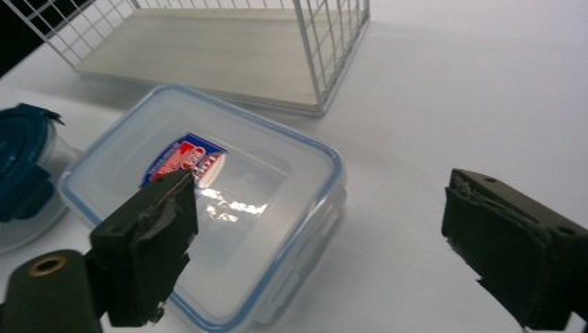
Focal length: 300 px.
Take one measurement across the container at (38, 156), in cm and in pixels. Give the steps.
Actual size: about 12.4 cm
Edges: (37, 107), (37, 236)
Apparent size = 236 - 107 = 129 px
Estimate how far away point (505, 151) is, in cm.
23.1
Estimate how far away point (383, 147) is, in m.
0.258
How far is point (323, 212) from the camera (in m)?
0.171
